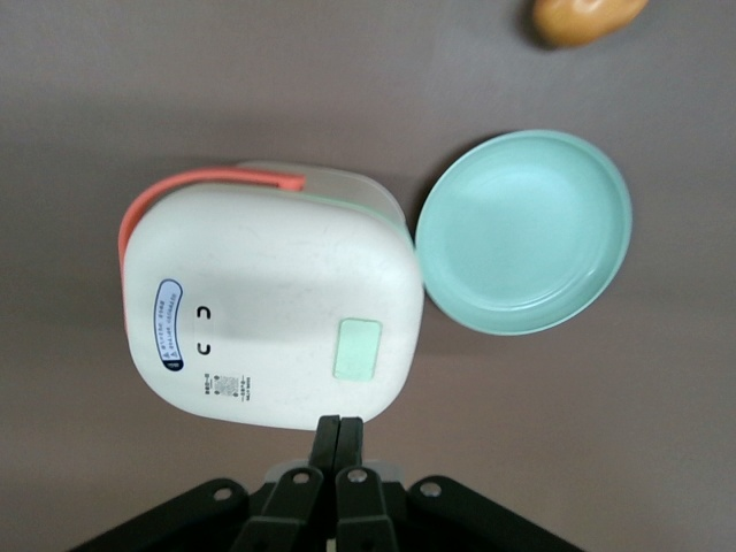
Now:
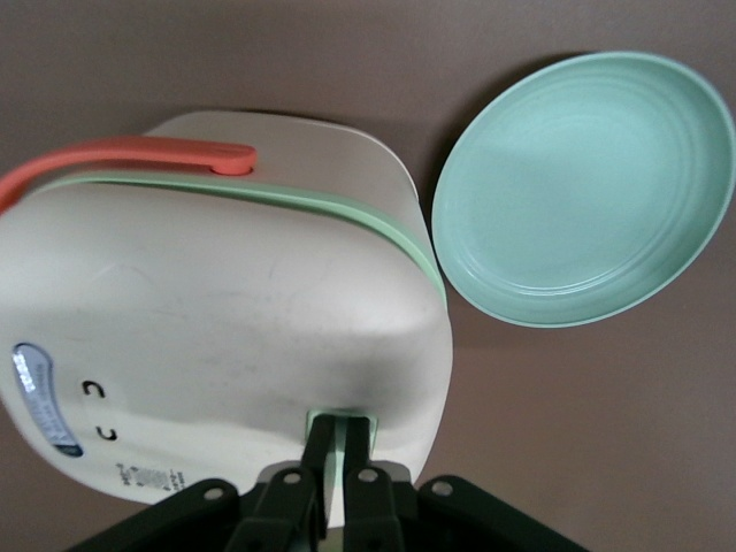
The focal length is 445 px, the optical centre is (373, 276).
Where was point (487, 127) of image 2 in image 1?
[454, 179]
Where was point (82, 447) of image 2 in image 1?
[183, 361]
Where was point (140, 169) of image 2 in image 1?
[244, 180]
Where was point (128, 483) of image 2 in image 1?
[208, 392]
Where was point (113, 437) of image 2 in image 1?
[207, 351]
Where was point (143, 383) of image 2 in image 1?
[237, 306]
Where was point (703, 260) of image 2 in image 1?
[619, 283]
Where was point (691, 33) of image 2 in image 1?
[586, 124]
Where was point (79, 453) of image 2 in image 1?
[180, 367]
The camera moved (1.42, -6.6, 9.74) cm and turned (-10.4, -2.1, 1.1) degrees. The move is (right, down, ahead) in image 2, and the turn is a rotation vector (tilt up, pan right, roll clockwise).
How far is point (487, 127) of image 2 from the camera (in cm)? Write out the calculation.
Match in image 1: (454, 179)
Lens distortion: small
Corrected for the turn = (454, 179) rotated by (10.4, 2.1, -1.1) degrees = (474, 87)
Disparity in y = 87 - 127 = -40 px
Pixels from centre = 87 - 276 = -189 px
Depth = (focal length * move down - pixels from centre * move ahead) / disparity = (445 * (-6.6) - (-189) * 9.74) / (-40) = (-2937 - (-1840.86)) / (-40) = -1096.14 / (-40) = 27.4 cm
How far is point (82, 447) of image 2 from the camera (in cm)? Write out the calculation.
Match in image 1: (183, 361)
Lens distortion: small
Corrected for the turn = (183, 361) rotated by (10.4, 2.1, -1.1) degrees = (206, 282)
Disparity in y = 282 - 447 = -165 px
Pixels from centre = 282 - 276 = 6 px
Depth = (focal length * move down - pixels from centre * move ahead) / disparity = (445 * (-6.6) - 6 * 9.74) / (-165) = (-2937 - 58.44) / (-165) = -2995.44 / (-165) = 18.2 cm
